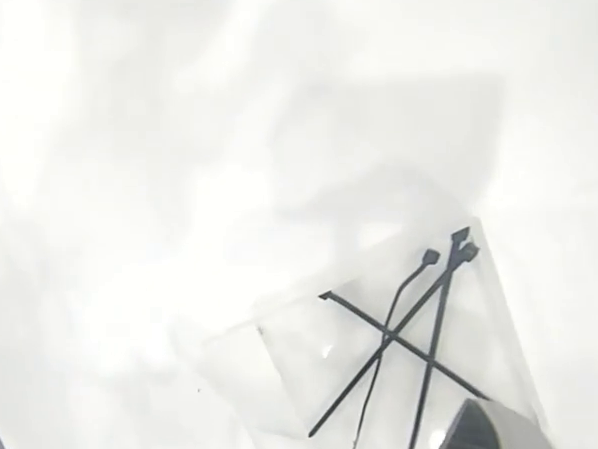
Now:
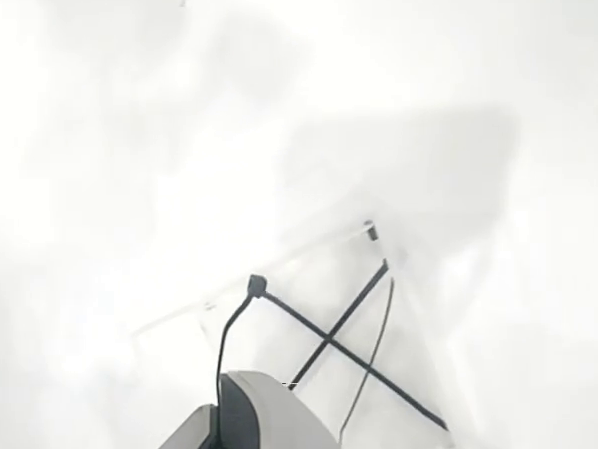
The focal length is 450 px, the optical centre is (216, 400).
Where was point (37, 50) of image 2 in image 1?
[71, 35]
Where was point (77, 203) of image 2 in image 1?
[113, 194]
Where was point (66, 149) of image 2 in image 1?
[102, 139]
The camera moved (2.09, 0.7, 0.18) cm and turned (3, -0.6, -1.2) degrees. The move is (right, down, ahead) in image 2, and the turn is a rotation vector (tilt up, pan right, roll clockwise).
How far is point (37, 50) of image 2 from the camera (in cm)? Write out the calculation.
Same point in image 1: (71, 35)
Lens distortion: small
Corrected for the turn = (71, 35) rotated by (-3, 0.6, 1.2) degrees = (89, 71)
Shift in x = 89 - 37 = 52 px
Pixels from centre = 89 - 216 = -127 px
Depth = (focal length × move right - pixels from centre × move ahead) / shift = (450 × 2.09 - (-127) × 0.18) / 52 = (940.5 - (-22.86)) / 52 = 963.36 / 52 = 18.5 cm
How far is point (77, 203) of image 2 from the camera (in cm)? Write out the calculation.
Same point in image 1: (113, 194)
Lens distortion: small
Corrected for the turn = (113, 194) rotated by (-3, 0.6, 1.2) degrees = (124, 220)
Shift in x = 124 - 77 = 47 px
Pixels from centre = 124 - 216 = -92 px
Depth = (focal length × move right - pixels from centre × move ahead) / shift = (450 × 2.09 - (-92) × 0.18) / 47 = (940.5 - (-16.56)) / 47 = 957.06 / 47 = 20.4 cm
